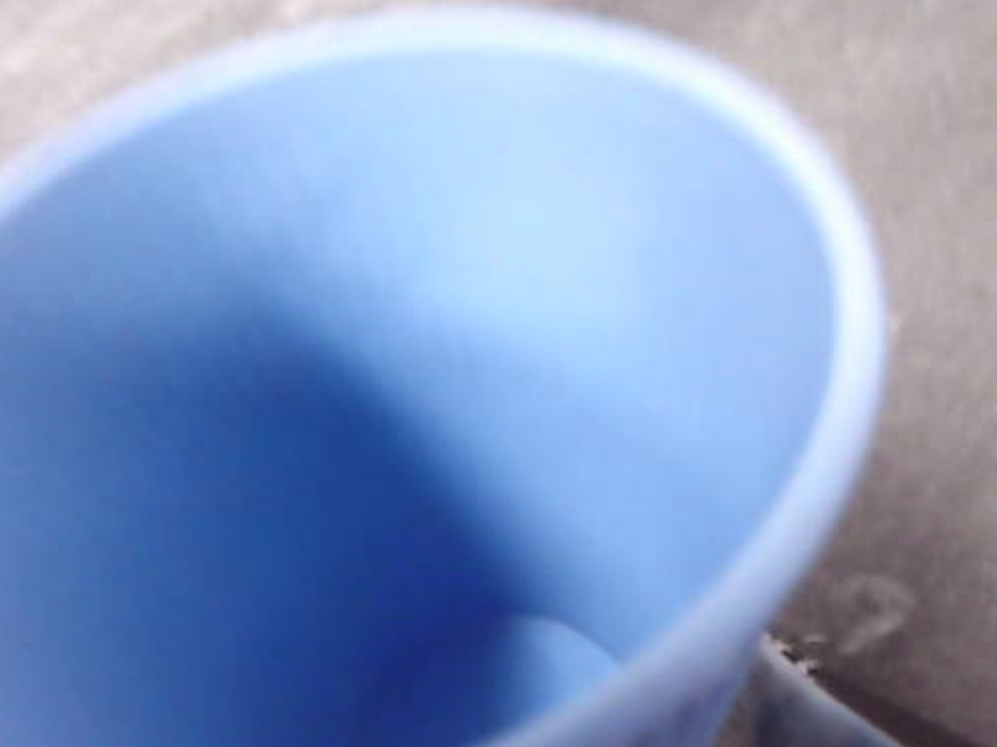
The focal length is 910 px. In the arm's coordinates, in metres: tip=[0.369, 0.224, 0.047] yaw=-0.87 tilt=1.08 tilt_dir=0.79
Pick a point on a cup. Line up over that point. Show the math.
Cup: at (313, 491)
Spot straight below the gripper: (454, 738)
Offset right in the picture: about -0.014 m
Offset up in the picture: about 0.017 m
Picture right, in the arm's axes = (cos(yaw), sin(yaw)) = (cos(-0.87), sin(-0.87)) = (0.645, -0.764)
Picture up, in the arm's axes = (-sin(yaw), cos(yaw)) = (0.764, 0.645)
Move = offset right * picture right + offset up * picture up = -0.014 * (0.645, -0.764) + 0.017 * (0.764, 0.645) = (0.004, 0.022) m
New position = tip + move = (0.369, 0.224) + (0.004, 0.022) = (0.373, 0.246) m
Length of the move = sqrt(0.004^2 + 0.022^2) = 0.022 m
Lined up before the move (within 0.02 m)? 0.022 >= 0.02, so no
